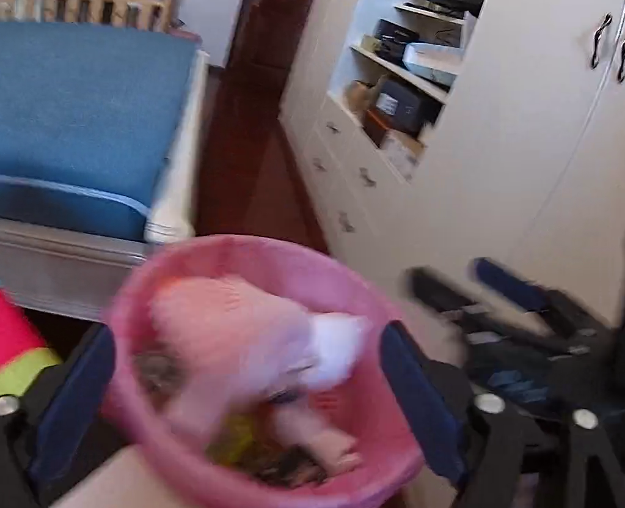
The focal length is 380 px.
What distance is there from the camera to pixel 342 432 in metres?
0.305

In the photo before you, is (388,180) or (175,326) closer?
(175,326)

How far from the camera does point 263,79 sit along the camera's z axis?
3.460 metres

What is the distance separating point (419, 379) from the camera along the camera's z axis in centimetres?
9.0

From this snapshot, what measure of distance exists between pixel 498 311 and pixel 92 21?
3.165 metres

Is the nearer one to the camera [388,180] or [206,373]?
[206,373]

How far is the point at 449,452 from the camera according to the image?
0.235 ft

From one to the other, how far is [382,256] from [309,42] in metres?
1.806

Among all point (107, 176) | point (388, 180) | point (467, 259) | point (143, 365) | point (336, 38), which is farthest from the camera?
point (336, 38)

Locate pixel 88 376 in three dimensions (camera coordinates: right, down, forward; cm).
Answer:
(-5.7, 3.3, 8.2)

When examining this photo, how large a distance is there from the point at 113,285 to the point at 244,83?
10.721 ft

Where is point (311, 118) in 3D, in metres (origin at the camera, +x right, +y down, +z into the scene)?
(0.008, -0.774, 2.084)

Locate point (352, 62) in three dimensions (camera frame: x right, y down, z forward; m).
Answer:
(0.239, -0.983, 1.778)

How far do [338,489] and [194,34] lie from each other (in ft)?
12.330

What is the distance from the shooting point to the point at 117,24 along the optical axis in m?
2.222

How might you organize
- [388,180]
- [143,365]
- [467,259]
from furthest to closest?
[388,180] → [467,259] → [143,365]

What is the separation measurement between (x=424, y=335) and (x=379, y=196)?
1.751 feet

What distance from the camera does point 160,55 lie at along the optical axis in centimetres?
130.3

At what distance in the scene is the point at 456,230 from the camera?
0.910 metres

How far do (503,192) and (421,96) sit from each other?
0.620m

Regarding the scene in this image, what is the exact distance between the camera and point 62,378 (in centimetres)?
7.3

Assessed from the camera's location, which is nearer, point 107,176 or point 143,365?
point 143,365

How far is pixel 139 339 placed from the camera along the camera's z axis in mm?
220
